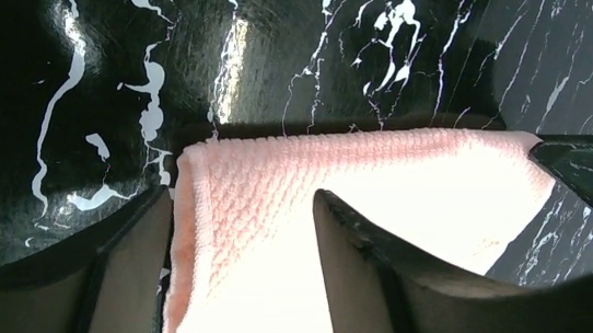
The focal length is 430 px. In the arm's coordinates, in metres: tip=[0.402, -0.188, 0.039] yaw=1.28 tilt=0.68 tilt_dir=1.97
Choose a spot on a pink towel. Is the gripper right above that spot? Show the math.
Pink towel: pixel (248, 332)
Going straight down, the gripper lands at: (224, 181)
Offset right in the image ≈ 0.016 m
Offset up in the image ≈ -0.095 m
Image right, in the arm's axes = (cos(yaw), sin(yaw)) = (cos(1.28), sin(1.28)) = (0.287, 0.958)
Image up, in the arm's axes = (-sin(yaw), cos(yaw)) = (-0.958, 0.287)
Move = offset right · image right + offset up · image up = 0.016 · (0.287, 0.958) + (-0.095) · (-0.958, 0.287) = (0.096, -0.012) m
New position = tip + move = (0.402, -0.188) + (0.096, -0.012) = (0.498, -0.200) m
Distance to move = √(0.096² + (-0.012)²) = 0.097 m
Lined up (within 0.02 m)? 0.097 ≥ 0.02, so no
